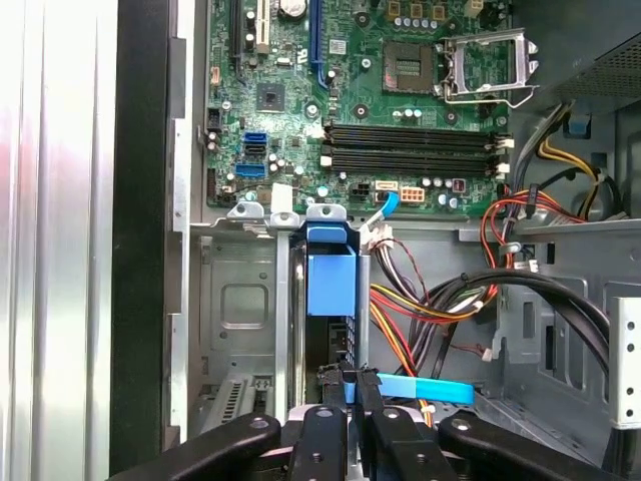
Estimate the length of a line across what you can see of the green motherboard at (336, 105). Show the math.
Real span ≈ 24.4 cm
Opposite edges: (207, 103), (507, 108)
Span in the image = sqrt((507 - 207)^2 + (108 - 103)^2) = 300 px
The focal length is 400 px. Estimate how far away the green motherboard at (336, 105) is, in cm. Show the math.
Depth = focal length * real span / span in the image = 400 * 24.4 / 300 = 32.5 cm
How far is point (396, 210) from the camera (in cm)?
32.1
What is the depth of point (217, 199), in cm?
30.5
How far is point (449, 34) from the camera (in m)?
0.325
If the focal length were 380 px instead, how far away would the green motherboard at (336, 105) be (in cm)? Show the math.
Depth = focal length * real span / span in the image = 380 * 24.4 / 300 = 30.9 cm
